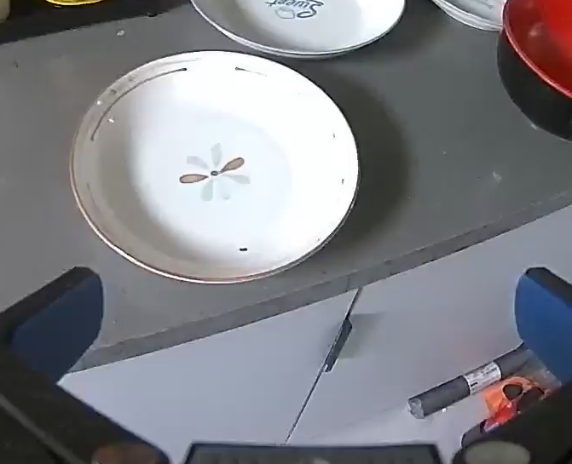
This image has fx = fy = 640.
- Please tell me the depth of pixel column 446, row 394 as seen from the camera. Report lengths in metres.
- 1.137 m
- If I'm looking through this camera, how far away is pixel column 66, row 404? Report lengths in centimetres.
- 7.4 cm
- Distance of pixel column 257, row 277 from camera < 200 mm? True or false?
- false
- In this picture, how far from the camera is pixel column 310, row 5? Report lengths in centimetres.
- 58.4 cm
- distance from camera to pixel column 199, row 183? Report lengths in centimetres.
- 46.1 cm
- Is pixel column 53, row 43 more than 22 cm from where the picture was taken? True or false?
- true
